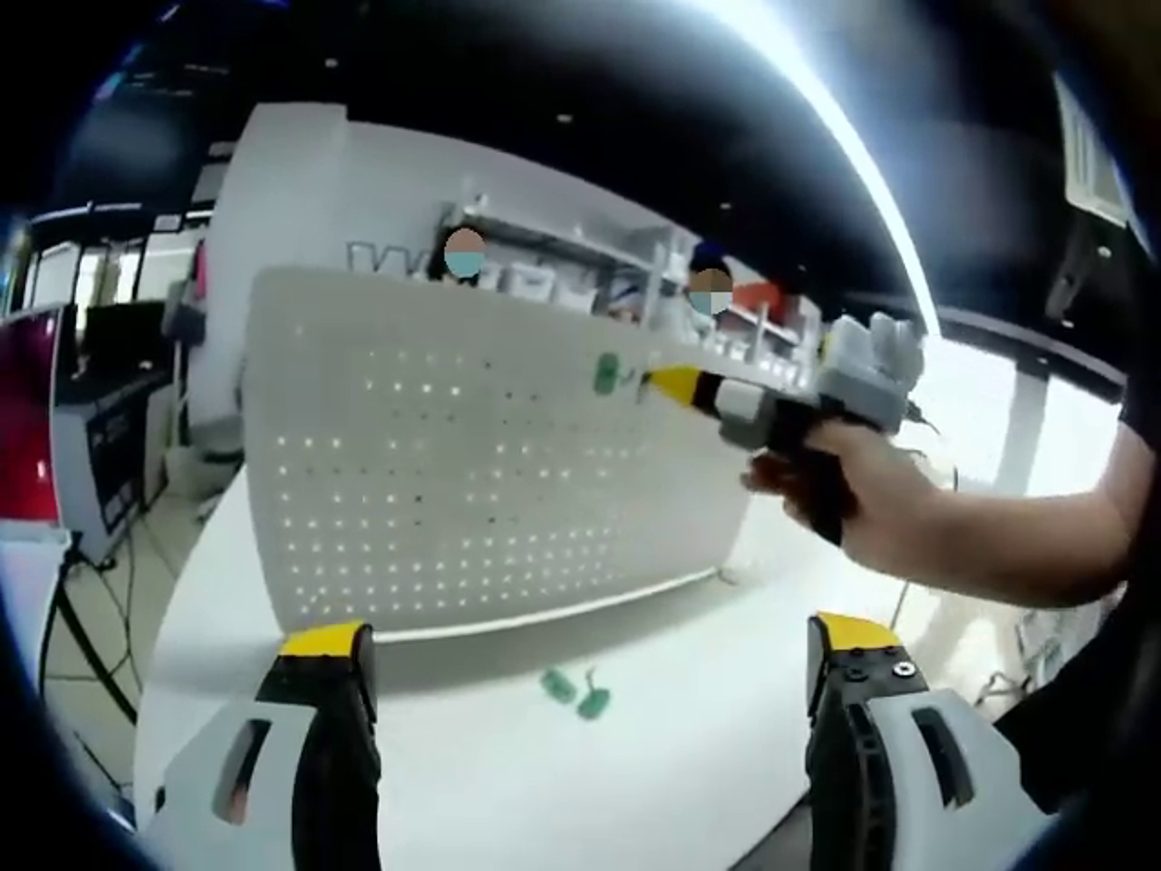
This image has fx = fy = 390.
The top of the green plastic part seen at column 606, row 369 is 328 mm above the tabletop.
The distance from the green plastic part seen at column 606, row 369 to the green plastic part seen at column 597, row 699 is 348 mm.
